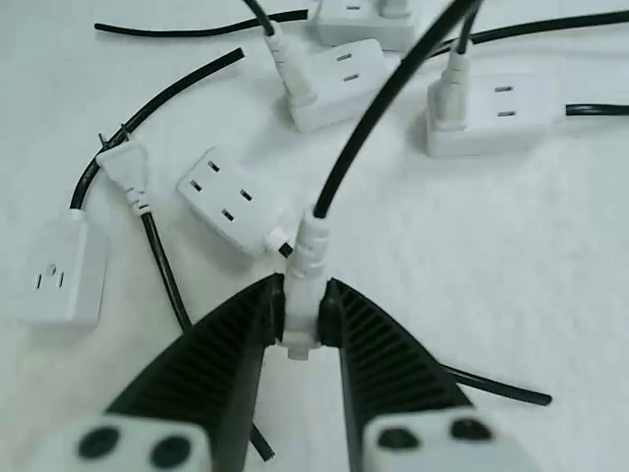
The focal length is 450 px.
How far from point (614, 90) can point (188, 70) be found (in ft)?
0.702

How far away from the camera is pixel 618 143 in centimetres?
19.3

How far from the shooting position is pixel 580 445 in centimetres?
16.6

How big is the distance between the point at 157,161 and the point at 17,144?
3.81 inches

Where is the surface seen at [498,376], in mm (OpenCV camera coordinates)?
(75, 58, 179)

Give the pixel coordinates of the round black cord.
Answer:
[372, 109]

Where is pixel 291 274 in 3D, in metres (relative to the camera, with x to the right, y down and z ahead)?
(-0.005, 0.013, 0.128)

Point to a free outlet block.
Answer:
[227,201]

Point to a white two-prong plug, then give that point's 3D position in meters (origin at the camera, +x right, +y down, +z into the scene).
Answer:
[307, 246], at (-0.001, 0.005, 0.121)

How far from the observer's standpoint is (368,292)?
0.198 metres

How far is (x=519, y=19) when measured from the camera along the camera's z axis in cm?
21.9

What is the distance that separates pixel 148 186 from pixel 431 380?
19.2cm

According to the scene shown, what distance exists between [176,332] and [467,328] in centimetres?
13.1

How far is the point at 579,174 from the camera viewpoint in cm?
19.3

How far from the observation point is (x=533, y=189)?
0.195 meters

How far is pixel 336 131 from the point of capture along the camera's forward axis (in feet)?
0.733

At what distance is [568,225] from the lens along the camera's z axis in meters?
0.188

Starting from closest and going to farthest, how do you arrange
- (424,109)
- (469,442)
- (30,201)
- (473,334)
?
1. (469,442)
2. (473,334)
3. (424,109)
4. (30,201)

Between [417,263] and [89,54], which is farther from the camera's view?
[89,54]

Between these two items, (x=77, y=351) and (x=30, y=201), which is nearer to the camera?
(x=77, y=351)
